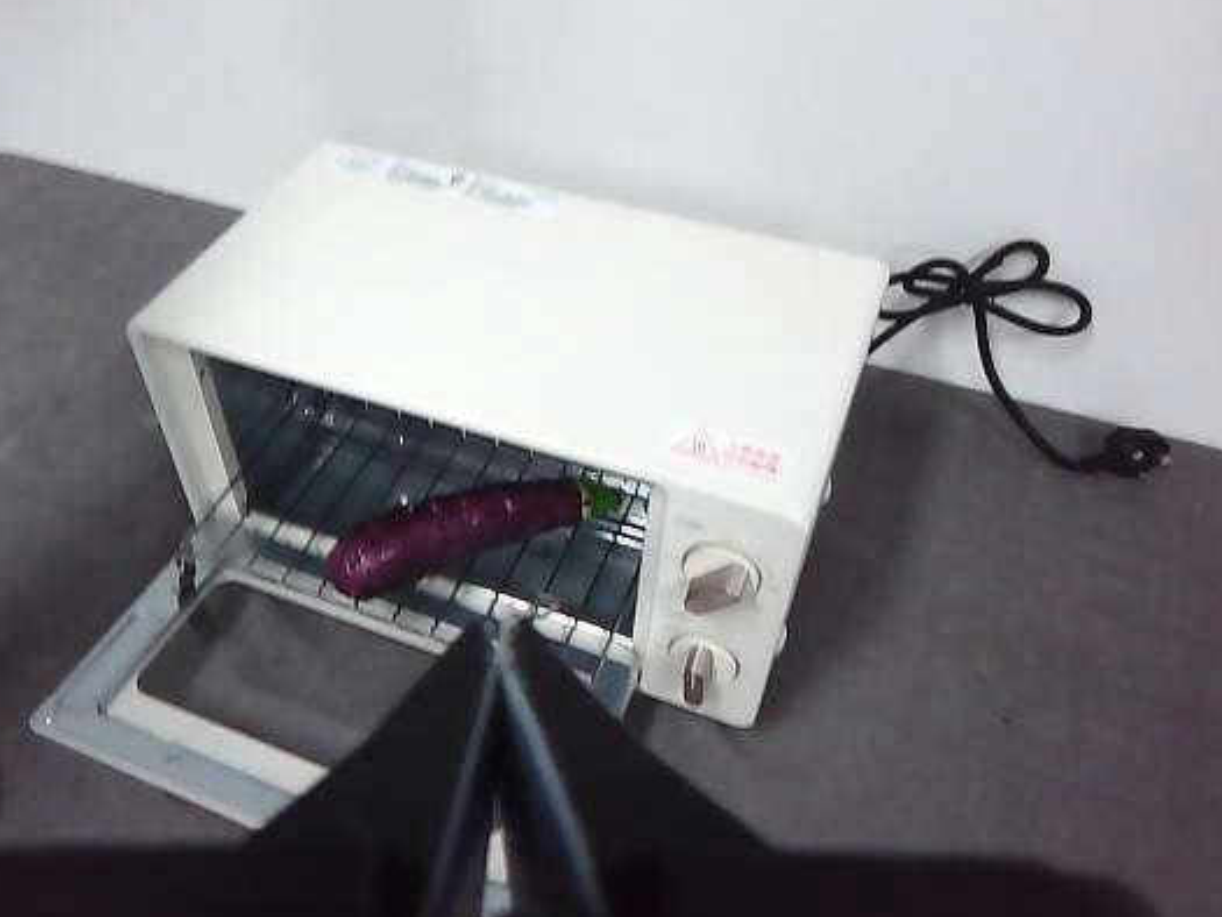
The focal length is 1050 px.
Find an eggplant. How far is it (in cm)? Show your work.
Position in the image: (434, 534)
Edges: (328, 572), (582, 482)
Apparent size = √((582 − 328)² + (572 − 482)²) = 269 px
Actual size ≈ 15.2 cm
Depth = focal length × actual size / apparent size = 1050 × 15.2 / 269 = 59.3 cm
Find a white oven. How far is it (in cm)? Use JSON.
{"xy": [408, 331], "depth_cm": 54.7}
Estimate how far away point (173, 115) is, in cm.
96.1
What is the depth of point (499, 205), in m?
0.630
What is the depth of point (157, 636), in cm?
60.7
